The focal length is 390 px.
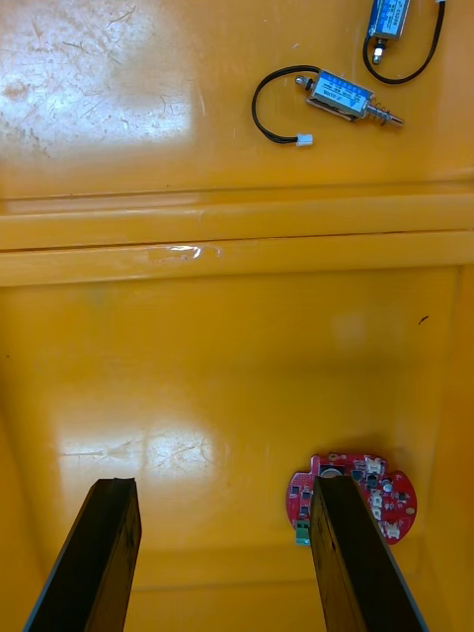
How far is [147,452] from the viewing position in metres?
0.272

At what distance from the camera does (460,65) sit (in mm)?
203

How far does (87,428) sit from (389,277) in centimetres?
22.2

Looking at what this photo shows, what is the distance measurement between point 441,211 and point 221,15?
0.147 m

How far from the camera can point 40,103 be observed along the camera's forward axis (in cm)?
20.7

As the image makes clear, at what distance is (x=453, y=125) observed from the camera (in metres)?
0.211

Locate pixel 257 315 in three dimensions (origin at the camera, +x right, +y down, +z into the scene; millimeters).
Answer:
(19, 6, 243)

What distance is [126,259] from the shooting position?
167 millimetres

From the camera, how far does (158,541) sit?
0.297m

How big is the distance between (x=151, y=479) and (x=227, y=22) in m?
0.288

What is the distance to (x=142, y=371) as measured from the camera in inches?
9.99

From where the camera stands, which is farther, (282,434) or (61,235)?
(282,434)

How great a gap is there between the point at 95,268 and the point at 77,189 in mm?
77

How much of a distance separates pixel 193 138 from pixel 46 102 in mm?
81

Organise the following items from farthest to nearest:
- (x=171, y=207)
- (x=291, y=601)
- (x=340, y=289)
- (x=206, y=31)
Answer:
(x=291, y=601) → (x=340, y=289) → (x=206, y=31) → (x=171, y=207)

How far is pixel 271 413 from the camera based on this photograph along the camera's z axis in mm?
264

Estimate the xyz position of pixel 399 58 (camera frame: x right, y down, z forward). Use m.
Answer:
(0.090, -0.130, 0.201)

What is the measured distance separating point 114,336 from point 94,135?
0.387 ft

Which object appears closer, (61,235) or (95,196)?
(61,235)

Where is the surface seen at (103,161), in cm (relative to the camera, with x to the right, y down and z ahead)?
(-6.9, -8.1, 21.6)

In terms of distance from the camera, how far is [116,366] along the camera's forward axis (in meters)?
0.253

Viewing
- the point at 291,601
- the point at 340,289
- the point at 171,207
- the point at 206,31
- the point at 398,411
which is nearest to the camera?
the point at 171,207

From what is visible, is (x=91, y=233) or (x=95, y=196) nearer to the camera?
(x=91, y=233)
